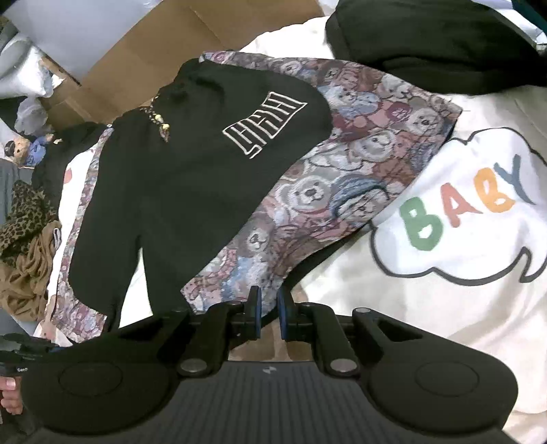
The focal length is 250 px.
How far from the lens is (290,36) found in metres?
0.340

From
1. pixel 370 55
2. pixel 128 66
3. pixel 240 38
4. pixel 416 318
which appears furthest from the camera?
pixel 128 66

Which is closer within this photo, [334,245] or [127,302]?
[334,245]

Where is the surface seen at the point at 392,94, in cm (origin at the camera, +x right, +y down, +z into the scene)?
(11.5, -12.9, 19.4)

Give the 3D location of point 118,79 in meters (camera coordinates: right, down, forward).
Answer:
(-0.469, -0.470, 0.574)

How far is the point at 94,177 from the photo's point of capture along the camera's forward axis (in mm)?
490

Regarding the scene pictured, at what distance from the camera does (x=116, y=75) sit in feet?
1.839

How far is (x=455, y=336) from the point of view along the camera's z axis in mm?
116

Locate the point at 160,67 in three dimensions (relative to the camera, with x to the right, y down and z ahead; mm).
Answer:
(-297, -448, 538)

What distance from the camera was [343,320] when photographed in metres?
0.089

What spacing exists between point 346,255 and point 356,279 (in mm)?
20

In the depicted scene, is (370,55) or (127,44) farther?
(127,44)

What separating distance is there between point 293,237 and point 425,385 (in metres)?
0.152

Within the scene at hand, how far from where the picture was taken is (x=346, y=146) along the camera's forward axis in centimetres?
19.9

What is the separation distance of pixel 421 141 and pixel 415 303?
0.415 ft

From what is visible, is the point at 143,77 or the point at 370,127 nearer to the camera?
the point at 370,127

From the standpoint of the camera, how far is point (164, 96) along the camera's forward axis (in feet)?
1.464

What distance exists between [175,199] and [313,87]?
0.208m

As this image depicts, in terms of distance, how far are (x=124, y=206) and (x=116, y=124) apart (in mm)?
311

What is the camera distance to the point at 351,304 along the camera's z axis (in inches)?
6.45

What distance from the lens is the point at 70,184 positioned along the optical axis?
57.8cm

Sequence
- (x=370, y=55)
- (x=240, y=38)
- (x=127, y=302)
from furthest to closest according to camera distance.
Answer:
1. (x=240, y=38)
2. (x=127, y=302)
3. (x=370, y=55)

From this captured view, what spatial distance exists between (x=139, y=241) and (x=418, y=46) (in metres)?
0.401
